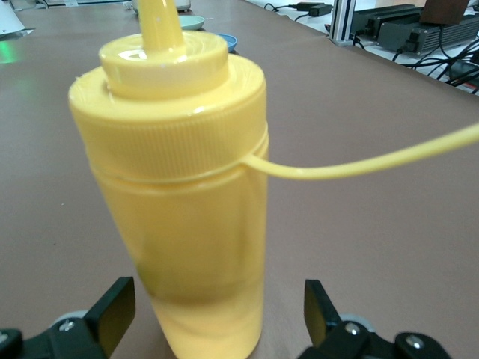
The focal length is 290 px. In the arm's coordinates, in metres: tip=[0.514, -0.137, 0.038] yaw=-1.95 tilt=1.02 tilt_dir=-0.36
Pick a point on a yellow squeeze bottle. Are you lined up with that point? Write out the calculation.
Yellow squeeze bottle: pixel (170, 112)
Going straight down, the gripper lands at: (222, 286)
Error right in the image ≈ -0.003 m
Error up in the image ≈ -0.023 m (as if seen from straight overhead; perspective puts the point's pixel above the landing spot)
Image right, in the arm's axes = (cos(yaw), sin(yaw)) = (cos(-1.95), sin(-1.95)) = (-0.370, -0.929)
Image up, in the arm's axes = (-sin(yaw), cos(yaw)) = (0.929, -0.370)
Move = error right × image right + error up × image up = -0.003 × (-0.370, -0.929) + (-0.023) × (0.929, -0.370) = (-0.020, 0.011) m
Goal = tip + move = (0.514, -0.137) + (-0.020, 0.011) = (0.494, -0.126) m
Length of the move = √((-0.020)² + 0.011²) = 0.023 m
Lined up (within 0.02 m)? 0.023 ≥ 0.02, so no
